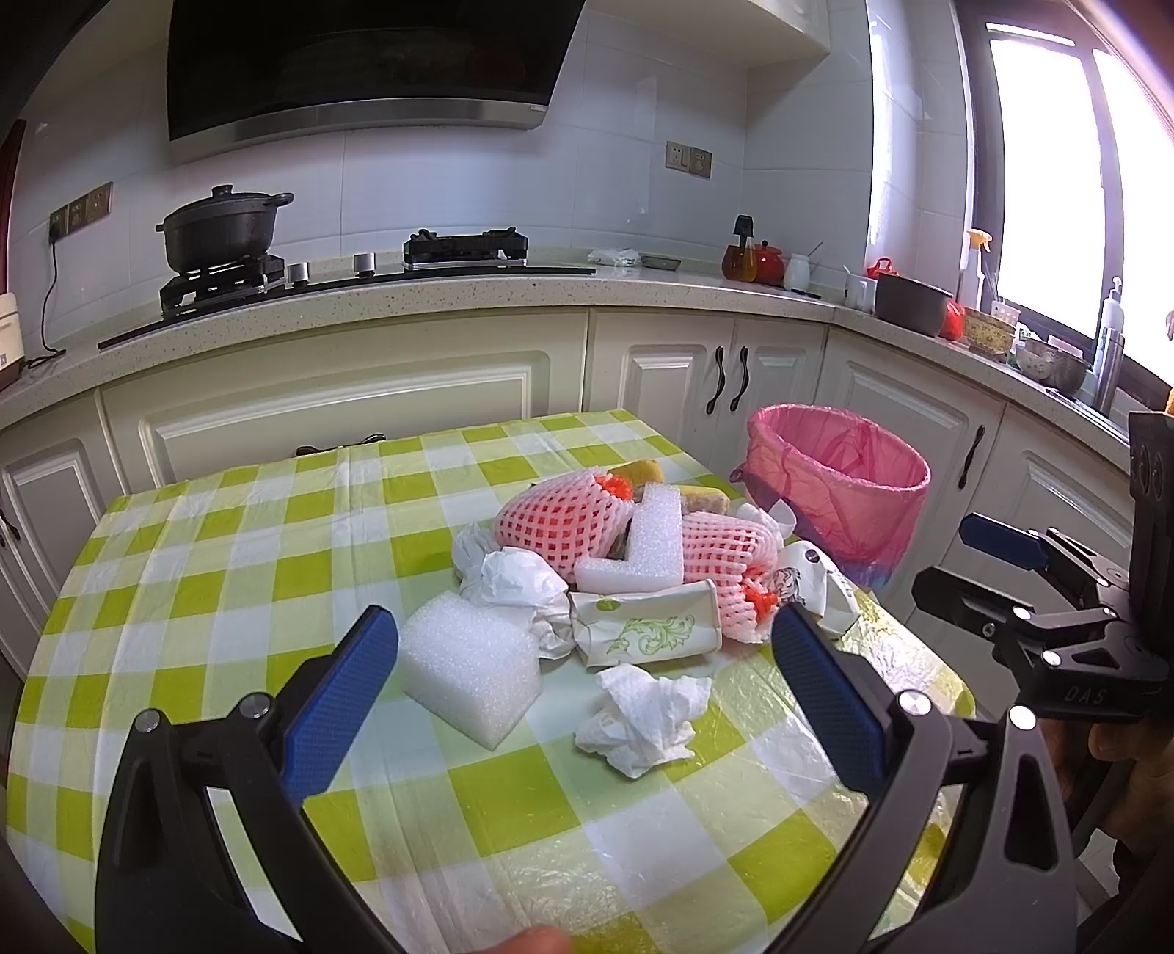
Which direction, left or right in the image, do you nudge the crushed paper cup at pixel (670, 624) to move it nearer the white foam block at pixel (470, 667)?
left
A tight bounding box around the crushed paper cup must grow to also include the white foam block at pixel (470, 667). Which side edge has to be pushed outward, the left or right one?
left
